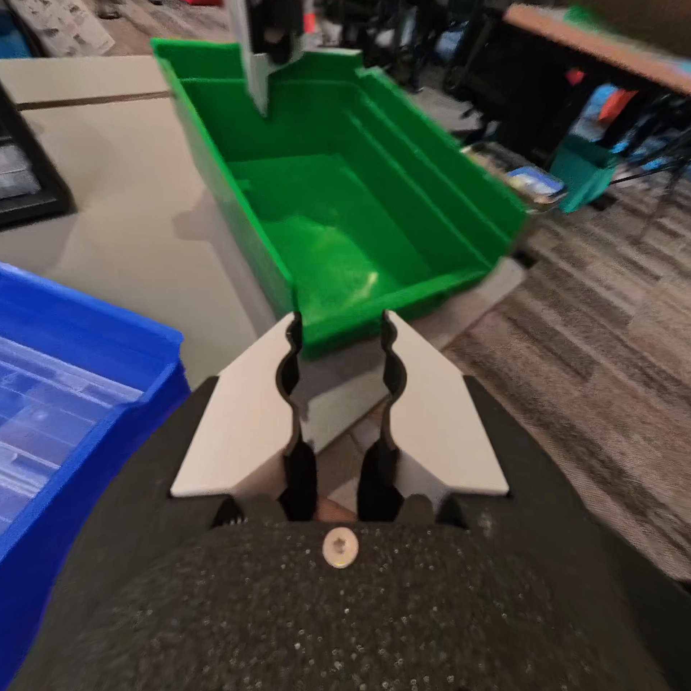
Could you tell me how far apart the striped carpet located at (584, 336) and the beige desk located at (122, 209) really are? Answer in inches. No need to be exact. Answer in a sentence.
=> As the crow flies, the striped carpet located at (584, 336) to the beige desk located at (122, 209) is 62 in.
How far off is the striped carpet located at (584, 336) from whoever took this picture? Answer in inches. No need to be exact. Answer in a sentence.
=> The z-distance from the camera to the striped carpet located at (584, 336) is 49 in.
Is it the case that the beige desk located at (122, 209) is closer to the camera than the blue drawer located at (92, 358)? Return a boolean.
=> False
